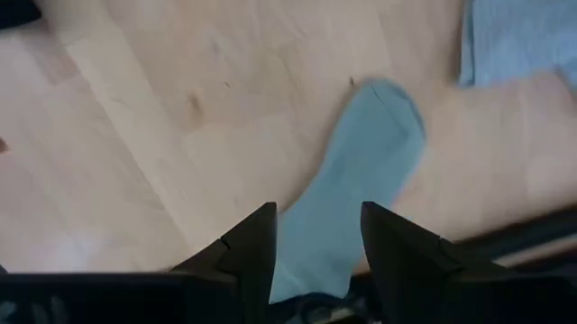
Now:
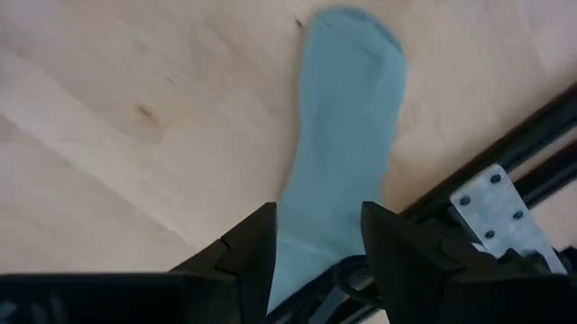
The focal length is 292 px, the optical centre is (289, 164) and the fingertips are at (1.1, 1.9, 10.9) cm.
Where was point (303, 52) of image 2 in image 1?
[347, 105]
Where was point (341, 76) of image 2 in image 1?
[370, 135]
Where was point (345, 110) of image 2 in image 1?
[363, 164]
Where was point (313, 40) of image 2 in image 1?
[359, 99]
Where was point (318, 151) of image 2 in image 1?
[328, 191]
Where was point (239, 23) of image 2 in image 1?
[305, 62]
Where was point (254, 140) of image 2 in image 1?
[276, 162]
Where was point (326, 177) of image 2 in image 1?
[325, 216]
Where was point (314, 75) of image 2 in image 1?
[349, 126]
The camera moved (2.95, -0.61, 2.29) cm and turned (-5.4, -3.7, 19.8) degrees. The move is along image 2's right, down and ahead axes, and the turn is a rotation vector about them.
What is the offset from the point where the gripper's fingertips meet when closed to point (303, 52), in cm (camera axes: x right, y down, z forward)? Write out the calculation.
Match in image 1: (347, 105)
Lens distortion: small
Corrected for the turn = (347, 105) rotated by (5.4, 3.7, -19.8) degrees = (339, 55)
Parallax in x = 339 - 303 = 36 px
Pixels from centre = 339 - 289 = 50 px
Depth = (focal length × move right - pixels from centre × move ahead) / parallax = (292 × 2.95 - 50 × 2.29) / 36 = (861.4 - 114.5) / 36 = 746.9 / 36 = 20.7 cm
Right of the camera = (x - centre x) × depth / focal length = (303 - 289) × 20.7 / 292 = 1.0 cm
Down from the camera = (y - centre y) × depth / focal length = (52 - 164) × 20.7 / 292 = -7.9 cm
From the fingertips = (right, down, depth) - fingertips = (1.0, -7.9, 20.7) - (1.1, 1.9, 10.9) = (-0.1, -9.8, 9.8) cm
Would closing now pinch that exact spot? no
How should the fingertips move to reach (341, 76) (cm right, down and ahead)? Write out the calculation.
Match in image 1: (370, 135)
Lens distortion: small
Corrected for the turn = (370, 135) rotated by (5.4, 3.7, -19.8) degrees = (372, 76)
Parallax in x = 372 - 341 = 31 px
Pixels from centre = 372 - 289 = 83 px
Depth = (focal length × move right - pixels from centre × move ahead) / parallax = (292 × 2.95 - 83 × 2.29) / 31 = (861.4 - 190.07) / 31 = 671.33 / 31 = 21.7 cm
Right of the camera = (x - centre x) × depth / focal length = (341 - 289) × 21.7 / 292 = 3.9 cm
Down from the camera = (y - centre y) × depth / focal length = (76 - 164) × 21.7 / 292 = -6.5 cm
From the fingertips = (right, down, depth) - fingertips = (3.9, -6.5, 21.7) - (1.1, 1.9, 10.9) = (2.8, -8.4, 10.8) cm
Would closing now pinch that exact spot? no
